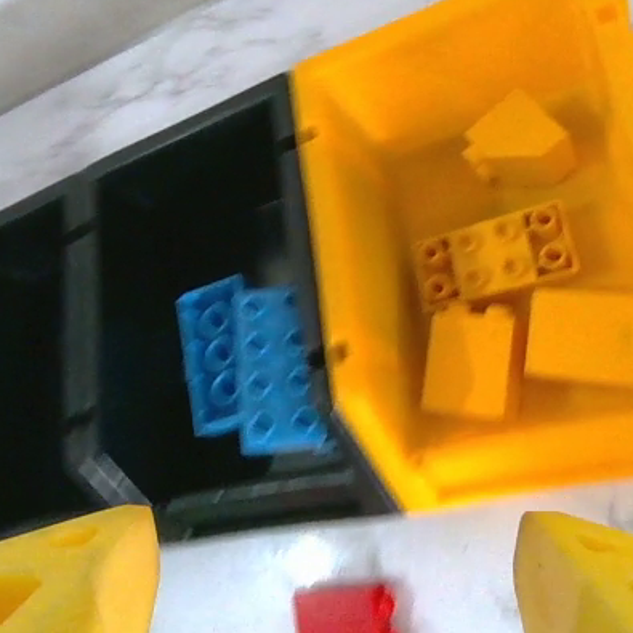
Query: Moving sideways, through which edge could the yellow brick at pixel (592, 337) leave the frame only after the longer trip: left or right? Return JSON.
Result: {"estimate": "left"}
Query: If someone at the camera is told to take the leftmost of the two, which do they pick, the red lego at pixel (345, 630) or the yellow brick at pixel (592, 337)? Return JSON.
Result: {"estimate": "the red lego"}
